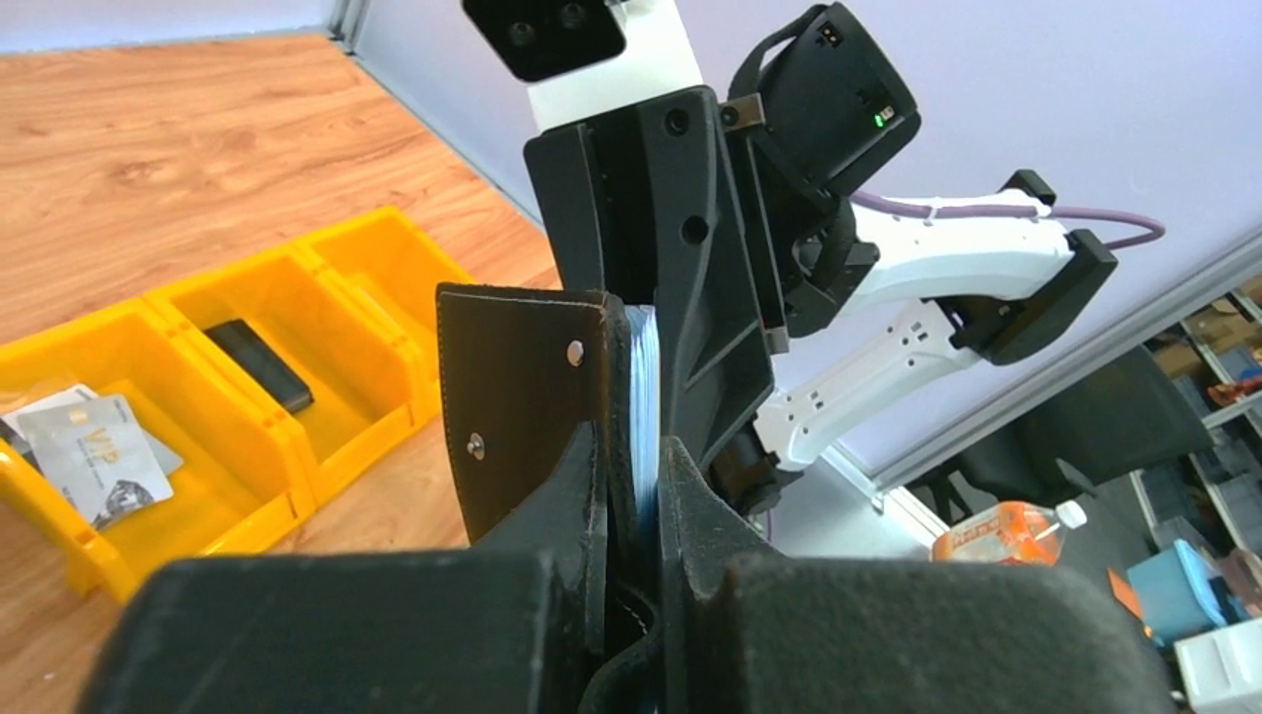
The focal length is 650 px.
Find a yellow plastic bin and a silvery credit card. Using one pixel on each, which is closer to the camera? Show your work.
Yellow plastic bin: at (353, 360), depth ≈ 53.6 cm
Silvery credit card: at (90, 445), depth ≈ 40.3 cm
Depths: 40.3 < 53.6
Closer to the camera: silvery credit card
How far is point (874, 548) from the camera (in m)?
0.871
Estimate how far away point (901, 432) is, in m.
0.913
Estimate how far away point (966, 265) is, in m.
0.406
